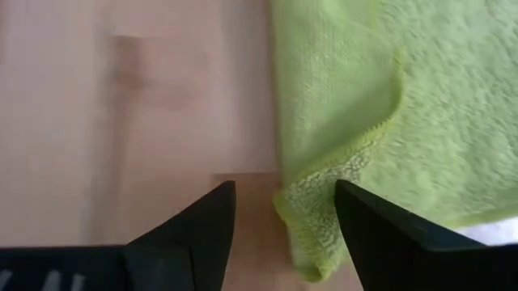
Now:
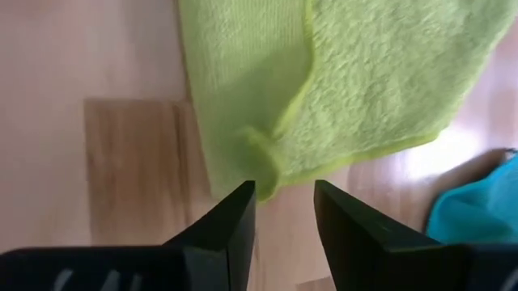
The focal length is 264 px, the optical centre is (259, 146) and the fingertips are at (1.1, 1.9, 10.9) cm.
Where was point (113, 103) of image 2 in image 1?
[234, 176]
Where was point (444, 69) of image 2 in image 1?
out of view
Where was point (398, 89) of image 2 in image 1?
[507, 143]
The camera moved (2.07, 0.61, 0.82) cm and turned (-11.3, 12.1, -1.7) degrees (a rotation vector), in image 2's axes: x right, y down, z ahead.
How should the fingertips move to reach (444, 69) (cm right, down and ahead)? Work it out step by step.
Match in image 1: out of view, so can't triangulate
Depth by eye: about 17.8 cm
Right of the camera: about 12.6 cm
Down from the camera: about -5.3 cm
Offset = (right, down, depth) - fingertips = (12.6, -5.3, 17.8) - (1.1, 1.9, 10.9) = (11.5, -7.2, 6.9) cm
Would the fingertips close on that exact spot? no
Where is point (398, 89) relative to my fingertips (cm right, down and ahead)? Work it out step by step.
Match in image 1: (507, 143)
Lens distortion: small, but the parallax is too slight for a reliable depth
Depth by eye: about 16.4 cm
Right of the camera = (x - centre x) * depth / focal length = (398 - 259) * 16.4 / 264 = 8.6 cm
Down from the camera = (y - centre y) * depth / focal length = (89 - 146) * 16.4 / 264 = -3.5 cm
Offset = (right, down, depth) - fingertips = (8.6, -3.5, 16.4) - (1.1, 1.9, 10.9) = (7.5, -5.4, 5.5) cm
Would the fingertips close on that exact spot? no
